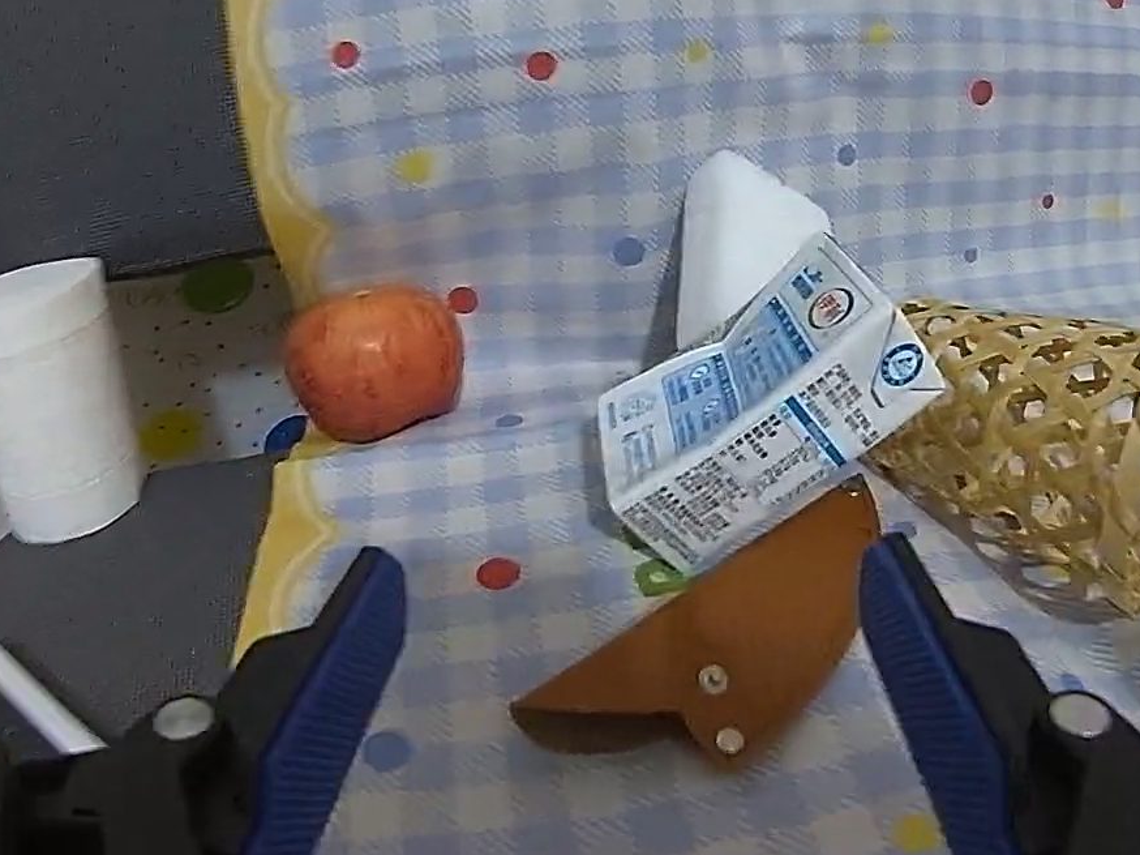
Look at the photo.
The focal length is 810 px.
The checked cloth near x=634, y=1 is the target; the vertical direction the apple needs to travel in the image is up.
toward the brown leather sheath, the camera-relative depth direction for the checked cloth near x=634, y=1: closer
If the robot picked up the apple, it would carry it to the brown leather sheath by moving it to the right in the frame.
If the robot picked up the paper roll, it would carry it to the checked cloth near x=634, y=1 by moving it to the right in the frame.
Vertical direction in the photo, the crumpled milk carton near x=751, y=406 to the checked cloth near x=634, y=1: up.
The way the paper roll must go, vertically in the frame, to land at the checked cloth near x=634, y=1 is up.
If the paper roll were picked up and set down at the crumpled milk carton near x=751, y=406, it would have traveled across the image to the right.
